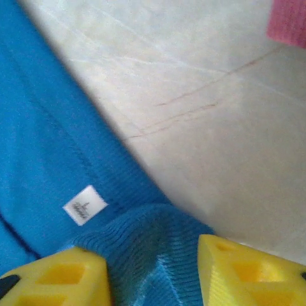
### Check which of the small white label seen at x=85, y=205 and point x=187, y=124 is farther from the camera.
the small white label seen at x=85, y=205

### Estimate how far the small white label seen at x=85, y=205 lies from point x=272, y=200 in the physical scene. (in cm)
8.0 cm

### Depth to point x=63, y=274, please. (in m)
0.072 m

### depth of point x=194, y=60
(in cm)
8.1 cm

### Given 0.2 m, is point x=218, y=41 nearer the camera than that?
yes

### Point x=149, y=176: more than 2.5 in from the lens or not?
yes

